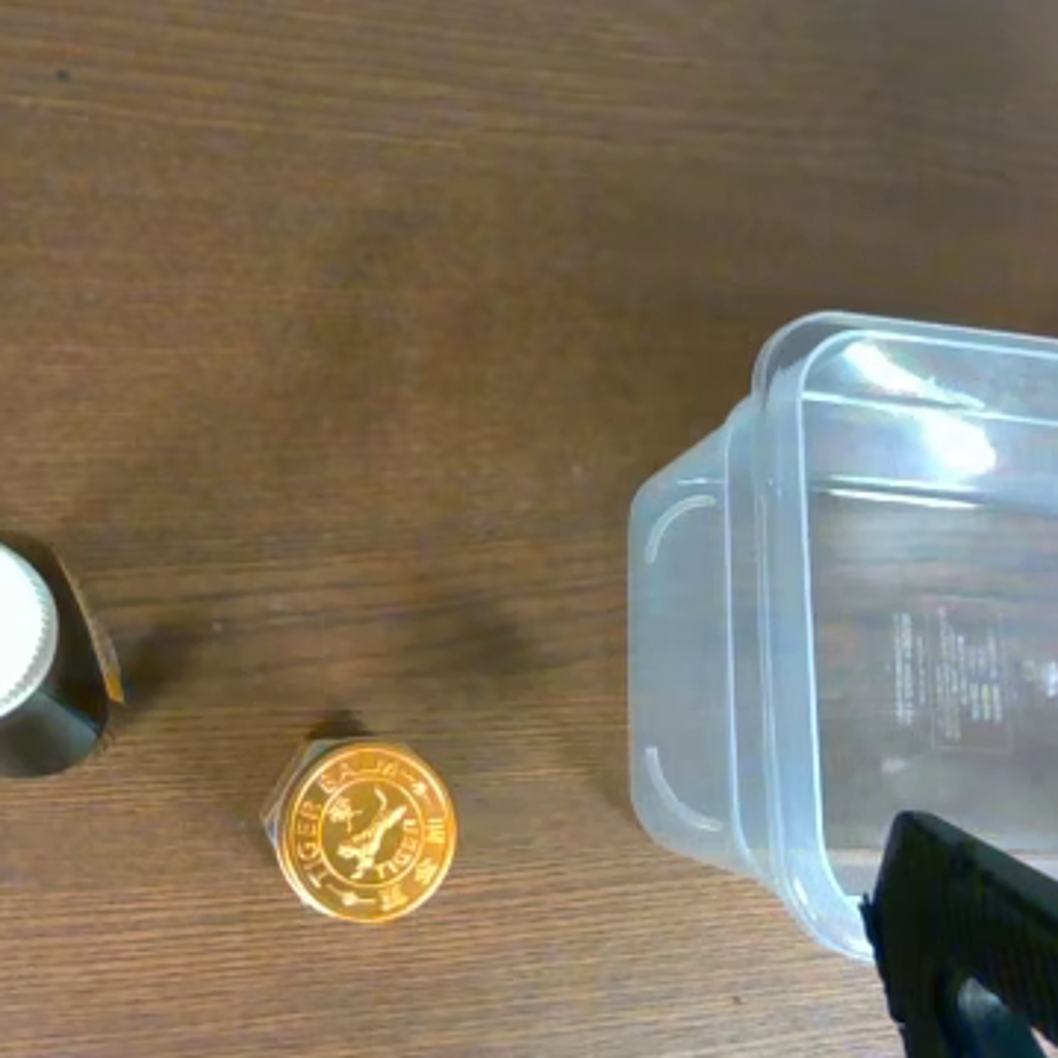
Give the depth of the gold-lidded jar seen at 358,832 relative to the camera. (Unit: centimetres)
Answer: 20.9 centimetres.
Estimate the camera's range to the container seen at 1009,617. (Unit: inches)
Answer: 12.4 inches.
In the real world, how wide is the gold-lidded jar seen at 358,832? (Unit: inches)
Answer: 1.6 inches.
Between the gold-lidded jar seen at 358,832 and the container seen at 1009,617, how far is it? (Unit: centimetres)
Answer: 23.8 centimetres.
